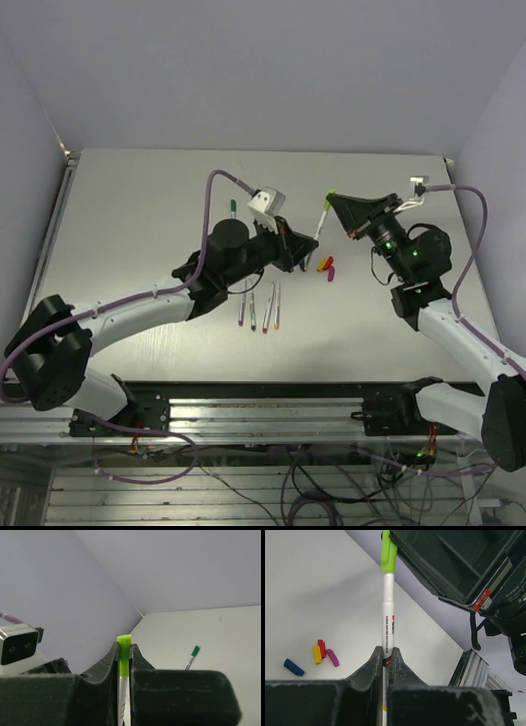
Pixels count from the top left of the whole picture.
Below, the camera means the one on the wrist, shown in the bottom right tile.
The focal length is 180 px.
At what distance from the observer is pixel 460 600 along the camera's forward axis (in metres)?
0.143

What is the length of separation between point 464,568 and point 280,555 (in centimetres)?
50.7

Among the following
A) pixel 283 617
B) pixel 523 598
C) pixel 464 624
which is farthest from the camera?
pixel 464 624

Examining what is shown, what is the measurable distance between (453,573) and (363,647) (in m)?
0.338

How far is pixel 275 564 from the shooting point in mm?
442

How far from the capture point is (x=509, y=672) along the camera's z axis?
2.113 ft

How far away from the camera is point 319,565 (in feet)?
1.689

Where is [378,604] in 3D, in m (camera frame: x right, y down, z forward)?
(-0.053, -0.075, 0.551)

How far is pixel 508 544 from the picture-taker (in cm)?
13.5

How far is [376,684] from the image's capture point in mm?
76

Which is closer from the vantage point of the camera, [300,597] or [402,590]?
[300,597]

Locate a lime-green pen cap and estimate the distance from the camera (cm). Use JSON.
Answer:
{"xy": [388, 549], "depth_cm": 12.0}

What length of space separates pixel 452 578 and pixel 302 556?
1.657 ft

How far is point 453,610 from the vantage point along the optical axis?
632 mm

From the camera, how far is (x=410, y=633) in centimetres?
55.2

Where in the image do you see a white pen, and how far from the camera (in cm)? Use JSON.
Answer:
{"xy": [389, 612], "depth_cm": 13.1}

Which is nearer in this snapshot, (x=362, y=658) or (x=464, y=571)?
(x=464, y=571)

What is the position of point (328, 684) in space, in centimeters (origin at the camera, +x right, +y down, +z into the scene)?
(-1.4, 1.2, 3.6)

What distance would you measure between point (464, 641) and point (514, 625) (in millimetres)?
490
